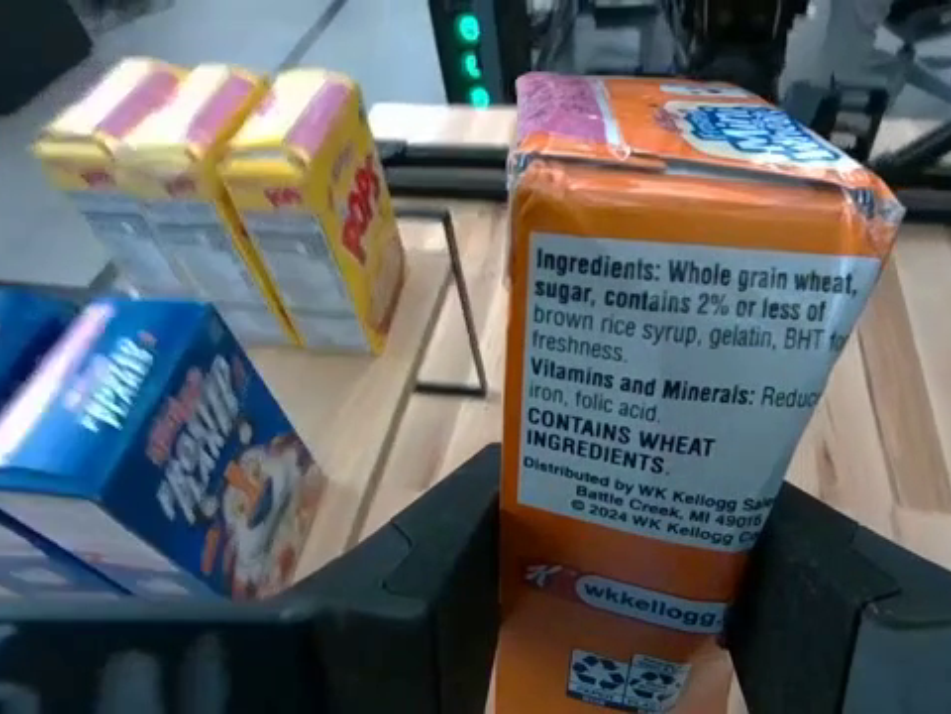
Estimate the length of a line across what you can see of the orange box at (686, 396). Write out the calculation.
Actual span ≈ 3.3 cm
Edges: (503, 392), (816, 400)
Span in pixels = sqrt((816 - 503)^2 + (400 - 392)^2) = 313 px
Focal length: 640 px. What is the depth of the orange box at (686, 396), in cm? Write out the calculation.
Depth = focal length * actual span / span in pixels = 640 * 3.3 / 313 = 6.7 cm
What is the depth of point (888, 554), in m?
0.07
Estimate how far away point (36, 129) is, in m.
2.57
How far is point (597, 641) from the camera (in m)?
0.09
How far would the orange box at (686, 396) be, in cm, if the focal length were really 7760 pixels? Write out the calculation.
Depth = focal length * actual span / span in pixels = 7760 * 3.3 / 313 = 81.8 cm
